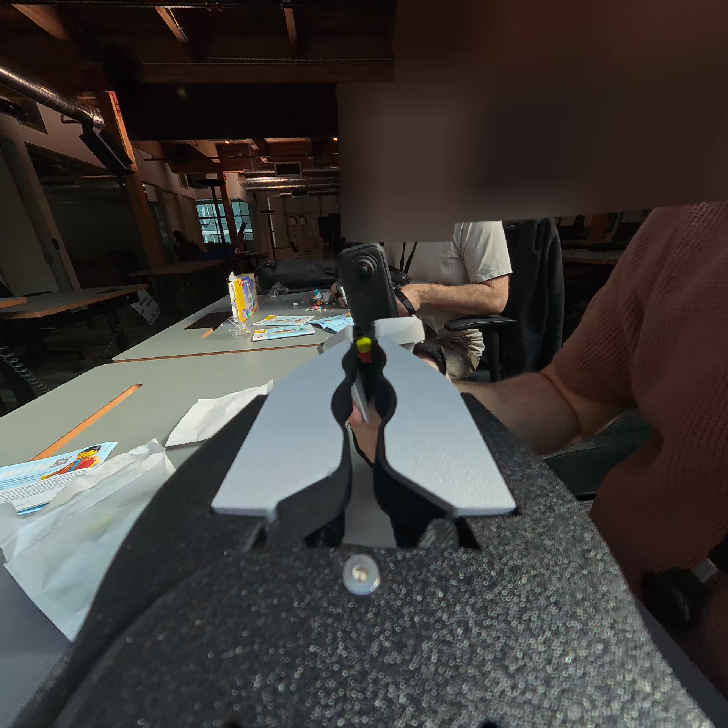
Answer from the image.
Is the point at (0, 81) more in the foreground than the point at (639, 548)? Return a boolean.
False
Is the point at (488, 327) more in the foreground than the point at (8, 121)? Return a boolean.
True
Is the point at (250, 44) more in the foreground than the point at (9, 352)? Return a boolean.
False
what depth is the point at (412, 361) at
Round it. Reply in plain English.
Approximately 0.1 m.
